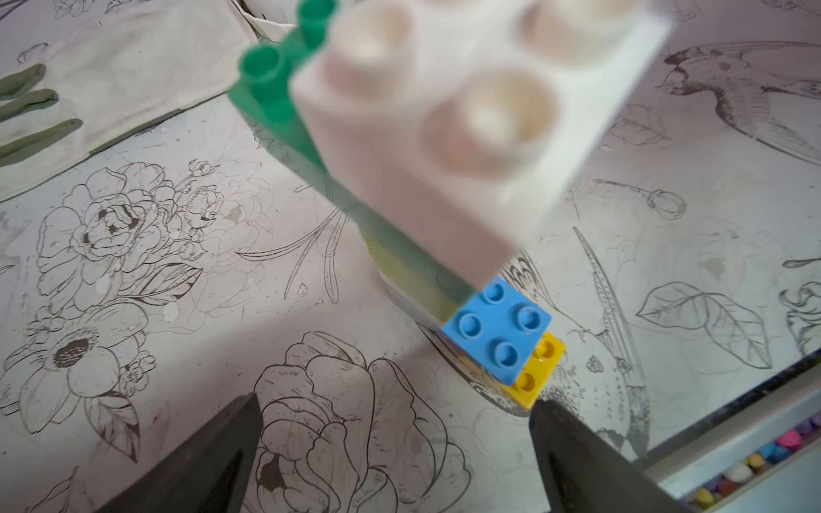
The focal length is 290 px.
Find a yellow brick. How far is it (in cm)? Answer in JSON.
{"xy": [545, 357], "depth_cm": 12.6}
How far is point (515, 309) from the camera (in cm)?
11.5
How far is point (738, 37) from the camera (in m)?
0.22
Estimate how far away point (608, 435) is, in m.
0.15
